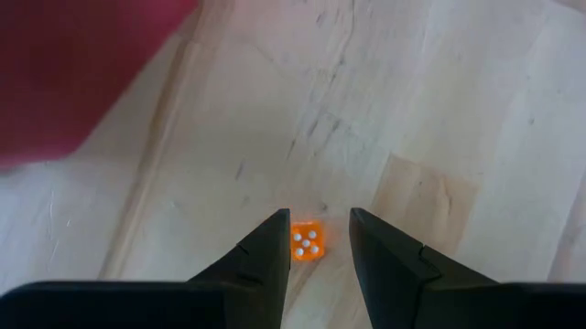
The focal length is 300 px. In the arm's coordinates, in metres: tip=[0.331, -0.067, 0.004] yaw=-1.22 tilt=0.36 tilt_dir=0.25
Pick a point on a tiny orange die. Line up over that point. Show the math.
Tiny orange die: at (307, 241)
Spot straight below the gripper: (316, 211)
Error right in the picture: about -0.005 m
Error up in the picture: about -0.011 m
Picture right, in the arm's axes = (cos(yaw), sin(yaw)) = (cos(-1.22), sin(-1.22)) = (0.344, -0.939)
Picture up, in the arm's axes = (-sin(yaw), cos(yaw)) = (0.939, 0.344)
Move = error right * picture right + error up * picture up = -0.005 * (0.344, -0.939) + (-0.011) * (0.939, 0.344) = (-0.012, 0.001) m
Goal = tip + move = (0.331, -0.067) + (-0.012, 0.001) = (0.319, -0.066) m
Distance to move = sqrt((-0.012)^2 + 0.001^2) = 0.012 m
Already lined up (within 0.02 m)? 0.012 < 0.02, so yes
